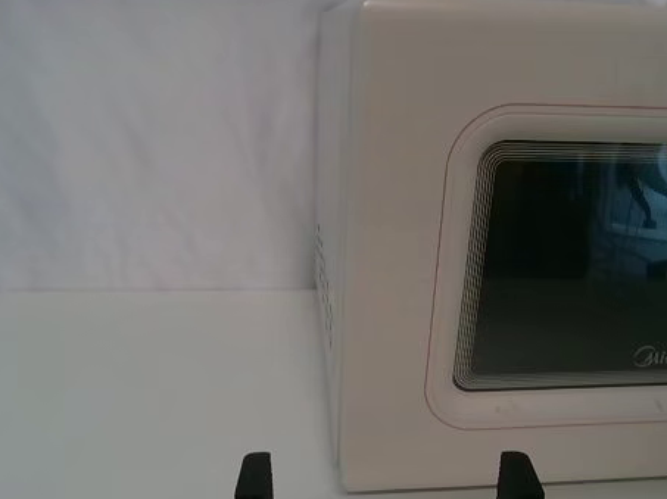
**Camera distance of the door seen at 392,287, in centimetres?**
25.0 centimetres from the camera.

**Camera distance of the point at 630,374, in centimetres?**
28.3 centimetres from the camera.

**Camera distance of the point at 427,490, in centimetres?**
30.1 centimetres from the camera.

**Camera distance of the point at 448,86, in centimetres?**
22.2 centimetres from the camera.

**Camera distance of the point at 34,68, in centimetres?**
48.6 centimetres from the camera.

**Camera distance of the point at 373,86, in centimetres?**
21.9 centimetres from the camera.

